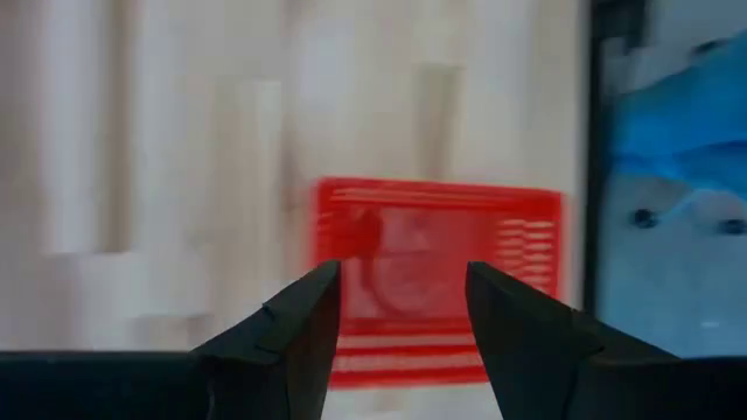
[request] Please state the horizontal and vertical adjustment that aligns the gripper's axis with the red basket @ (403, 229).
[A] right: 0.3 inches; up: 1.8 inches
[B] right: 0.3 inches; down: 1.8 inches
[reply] [B] right: 0.3 inches; down: 1.8 inches
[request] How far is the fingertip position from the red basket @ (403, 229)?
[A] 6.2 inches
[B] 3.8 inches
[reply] [A] 6.2 inches
